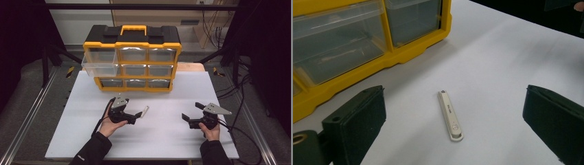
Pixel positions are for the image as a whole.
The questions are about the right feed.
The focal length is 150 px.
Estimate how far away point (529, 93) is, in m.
0.086
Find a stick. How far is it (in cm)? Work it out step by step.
Location: (449, 115)
Edge pixels: (441, 90), (458, 141)
Size in pixels = √((458 - 441)² + (141 - 90)²) = 54 px
True size ≈ 6.9 cm
Depth = focal length × true size / size in pixels = 150 × 6.9 / 54 = 19.2 cm
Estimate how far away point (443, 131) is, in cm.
18.2
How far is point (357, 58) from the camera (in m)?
0.208
